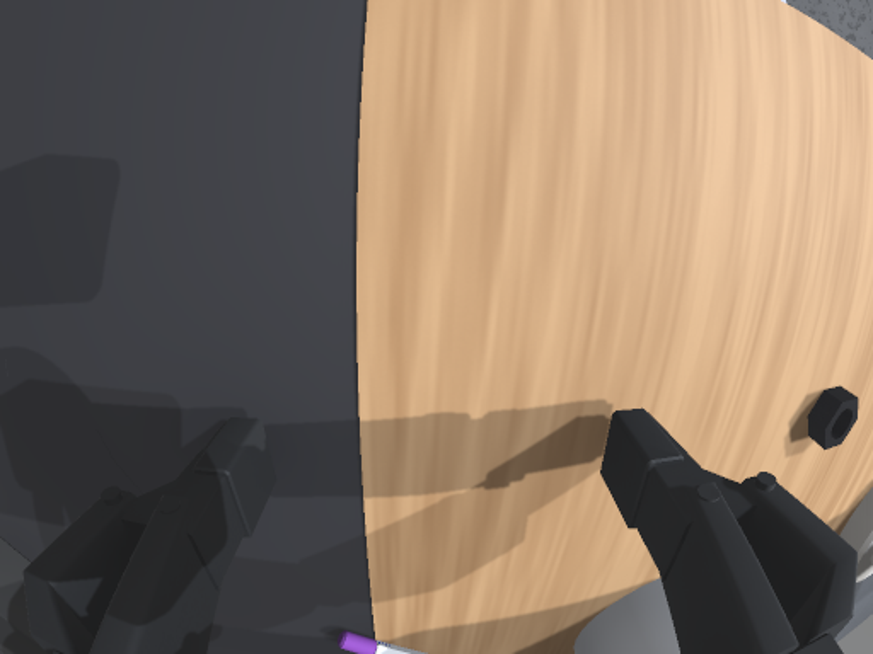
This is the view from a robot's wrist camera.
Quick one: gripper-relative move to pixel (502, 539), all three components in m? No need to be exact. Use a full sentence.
Relative to the gripper's fingertips, pixel (502, 539) is positioned 0.02 m to the right, 0.04 m down and 0.01 m forward.
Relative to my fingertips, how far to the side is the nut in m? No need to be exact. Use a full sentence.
The side offset from the fingertips to the nut works out to 0.13 m to the right.
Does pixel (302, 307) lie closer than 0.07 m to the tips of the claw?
Yes.
